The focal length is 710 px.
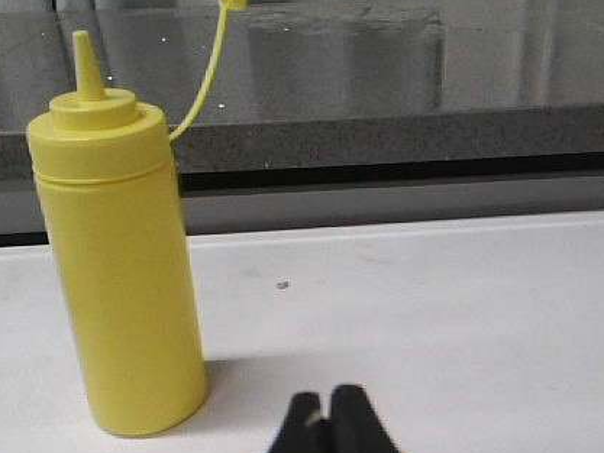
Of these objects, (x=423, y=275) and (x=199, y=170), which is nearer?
(x=423, y=275)

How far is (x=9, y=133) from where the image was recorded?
0.554m

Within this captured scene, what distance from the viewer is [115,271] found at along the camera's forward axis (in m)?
0.335

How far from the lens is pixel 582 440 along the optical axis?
0.355m

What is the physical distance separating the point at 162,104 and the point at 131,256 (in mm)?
310

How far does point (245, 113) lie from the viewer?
0.581 meters

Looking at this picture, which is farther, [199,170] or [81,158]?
[199,170]

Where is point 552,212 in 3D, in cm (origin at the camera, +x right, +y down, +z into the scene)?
(21.3, -1.2, 60.2)

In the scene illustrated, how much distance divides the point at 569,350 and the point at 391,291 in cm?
12.7

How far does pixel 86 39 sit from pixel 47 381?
210 mm

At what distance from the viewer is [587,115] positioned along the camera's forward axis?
55.2 cm

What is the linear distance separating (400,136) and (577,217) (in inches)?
6.69

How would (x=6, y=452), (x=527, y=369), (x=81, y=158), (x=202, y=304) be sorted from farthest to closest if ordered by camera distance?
(x=202, y=304) → (x=527, y=369) → (x=6, y=452) → (x=81, y=158)

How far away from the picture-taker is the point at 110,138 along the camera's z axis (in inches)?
12.27

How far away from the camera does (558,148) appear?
561 mm

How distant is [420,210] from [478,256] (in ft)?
0.256

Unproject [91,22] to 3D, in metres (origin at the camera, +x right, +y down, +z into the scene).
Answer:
(-0.288, -0.280, 1.008)

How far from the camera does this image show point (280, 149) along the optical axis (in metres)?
0.559

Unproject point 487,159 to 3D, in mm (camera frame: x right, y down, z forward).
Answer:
(155, -56, 595)

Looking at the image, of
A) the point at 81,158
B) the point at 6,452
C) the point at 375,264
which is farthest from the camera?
the point at 375,264

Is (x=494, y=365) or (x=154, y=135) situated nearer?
(x=154, y=135)

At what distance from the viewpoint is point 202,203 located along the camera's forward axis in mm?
594

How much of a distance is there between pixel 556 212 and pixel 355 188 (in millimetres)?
174
